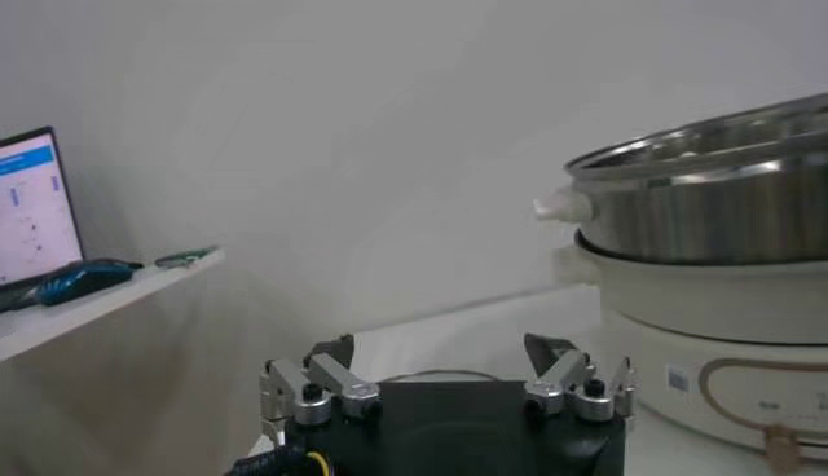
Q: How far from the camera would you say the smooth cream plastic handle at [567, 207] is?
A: Around 37 cm.
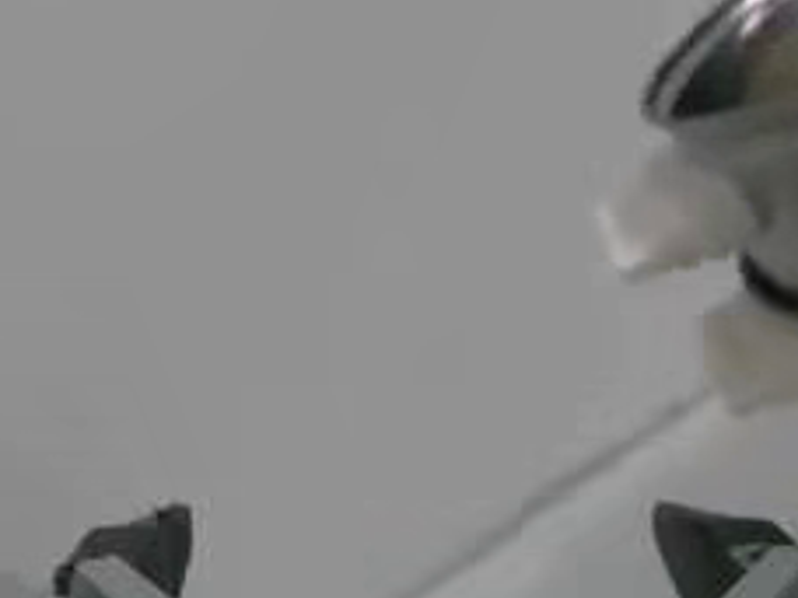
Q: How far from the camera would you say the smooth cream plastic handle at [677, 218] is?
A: Around 36 cm.
